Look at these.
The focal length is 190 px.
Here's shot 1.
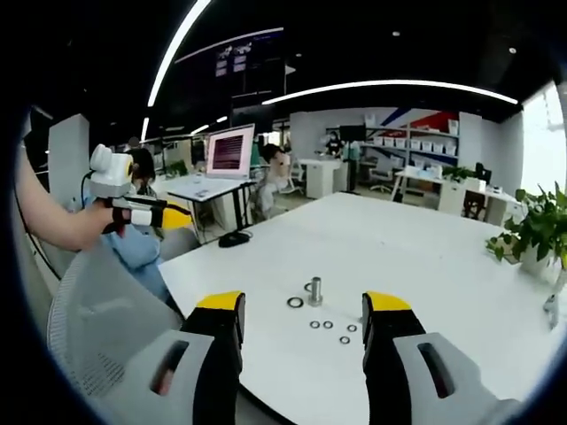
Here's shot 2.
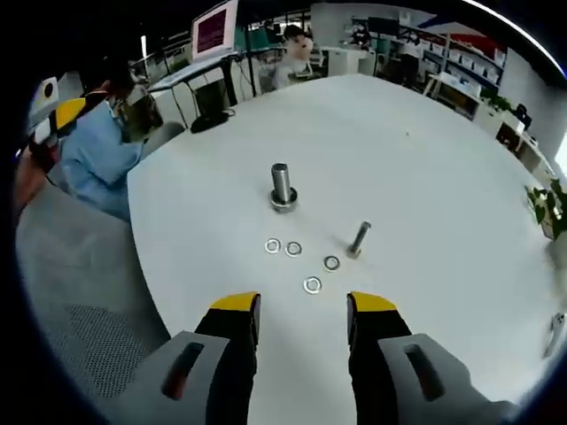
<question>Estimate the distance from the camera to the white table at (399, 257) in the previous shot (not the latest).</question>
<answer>About 0.510 meters.</answer>
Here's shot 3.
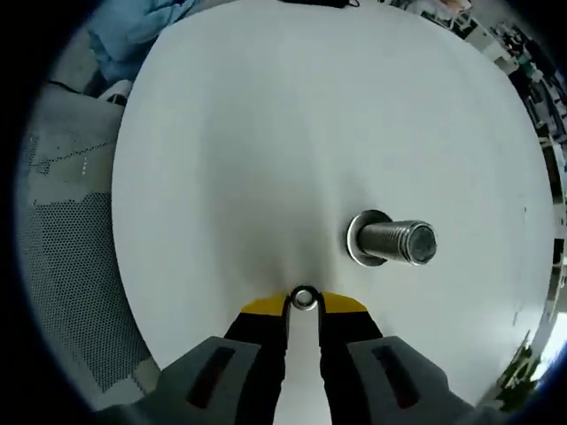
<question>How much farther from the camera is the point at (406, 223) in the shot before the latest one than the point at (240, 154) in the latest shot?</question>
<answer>0.098 meters.</answer>
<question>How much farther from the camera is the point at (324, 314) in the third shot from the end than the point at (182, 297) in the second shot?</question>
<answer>0.154 meters.</answer>
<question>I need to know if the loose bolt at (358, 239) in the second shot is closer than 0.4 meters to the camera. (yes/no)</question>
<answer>Yes.</answer>
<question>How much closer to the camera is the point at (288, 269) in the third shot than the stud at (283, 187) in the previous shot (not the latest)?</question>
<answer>0.098 meters.</answer>
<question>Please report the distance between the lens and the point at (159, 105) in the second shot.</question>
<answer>About 1.236 meters.</answer>
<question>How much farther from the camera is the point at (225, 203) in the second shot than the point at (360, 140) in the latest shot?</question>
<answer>0.130 meters.</answer>
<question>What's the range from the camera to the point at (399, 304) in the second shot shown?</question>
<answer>About 0.164 meters.</answer>
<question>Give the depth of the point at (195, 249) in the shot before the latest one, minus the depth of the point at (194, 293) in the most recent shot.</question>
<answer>0.098 meters.</answer>
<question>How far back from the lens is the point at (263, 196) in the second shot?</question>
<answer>About 0.266 meters.</answer>
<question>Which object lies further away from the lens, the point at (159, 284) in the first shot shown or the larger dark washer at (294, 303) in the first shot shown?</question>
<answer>The point at (159, 284) in the first shot shown.</answer>
